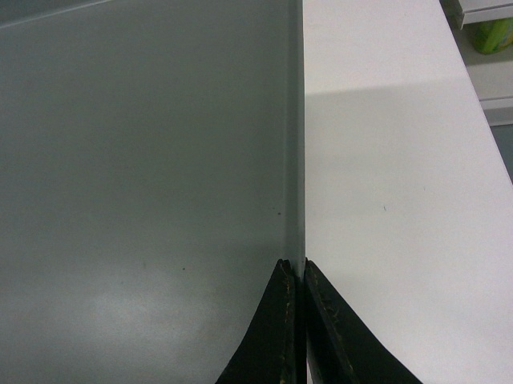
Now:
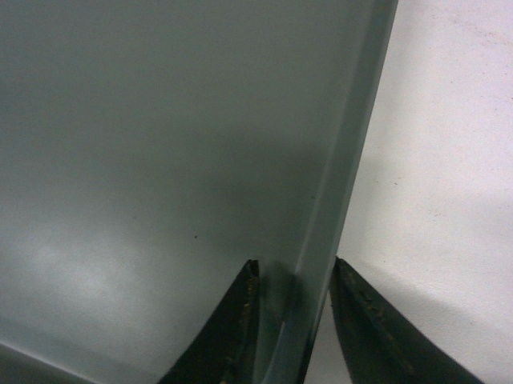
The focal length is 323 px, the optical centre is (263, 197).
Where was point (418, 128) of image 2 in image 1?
[306, 110]
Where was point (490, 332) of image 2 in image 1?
[345, 160]
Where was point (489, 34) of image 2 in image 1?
[322, 75]
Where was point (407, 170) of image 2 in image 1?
[306, 124]
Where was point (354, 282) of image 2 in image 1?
on the gripper
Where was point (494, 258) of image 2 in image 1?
[341, 139]
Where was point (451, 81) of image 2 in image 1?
[313, 93]
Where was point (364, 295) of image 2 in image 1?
on the gripper
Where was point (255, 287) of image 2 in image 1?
on the gripper
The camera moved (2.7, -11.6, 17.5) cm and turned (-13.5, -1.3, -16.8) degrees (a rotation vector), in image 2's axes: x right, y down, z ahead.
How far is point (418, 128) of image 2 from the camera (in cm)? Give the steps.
Same point in image 1: (306, 110)
Lens distortion: small
With the camera's turn undone = (306, 110) rotated by (13.5, 1.3, 16.8) degrees = (355, 41)
Shift in y = 41 - 128 = -87 px
Pixels from centre = 41 - 197 = -156 px
Depth = (focal length · move down - pixels from centre · move ahead) / shift = (323 · (-11.6) - (-156) · 17.5) / (-87) = (-3746.8 - (-2730)) / (-87) = -1016.8 / (-87) = 11.7 cm
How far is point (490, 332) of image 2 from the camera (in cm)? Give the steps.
Same point in image 1: (345, 160)
Lens distortion: small
With the camera's turn undone = (345, 160) rotated by (13.5, 1.3, 16.8) degrees = (376, 108)
Shift in y = 108 - 332 = -224 px
Pixels from centre = 108 - 197 = -89 px
Depth = (focal length · move down - pixels from centre · move ahead) / shift = (323 · (-11.6) - (-89) · 17.5) / (-224) = (-3746.8 - (-1557.5)) / (-224) = -2189.3 / (-224) = 9.8 cm
